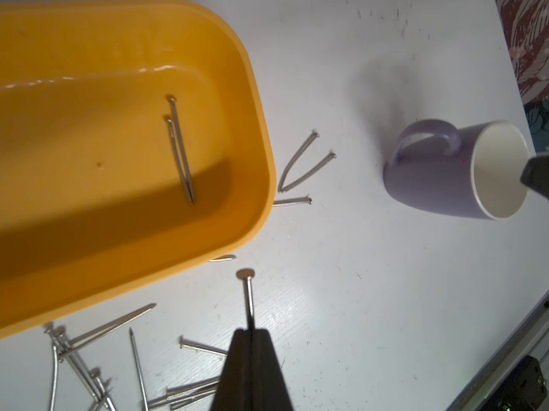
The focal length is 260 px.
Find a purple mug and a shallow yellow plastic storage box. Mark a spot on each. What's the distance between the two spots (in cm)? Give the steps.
Purple mug: at (458, 176), depth ~ 21.6 cm
Shallow yellow plastic storage box: at (42, 214), depth ~ 19.8 cm
Gap in the image plane ~ 33.2 cm
Depth gap = 21.6 - 19.8 = 1.8 cm
Straight-line distance = sqrt(gap in the image plane**2 + depth gap**2) = sqrt(33.2**2 + 1.8**2) = 33.2 cm
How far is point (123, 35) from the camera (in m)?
0.181
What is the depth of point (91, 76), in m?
0.207
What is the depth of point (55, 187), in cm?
20.0
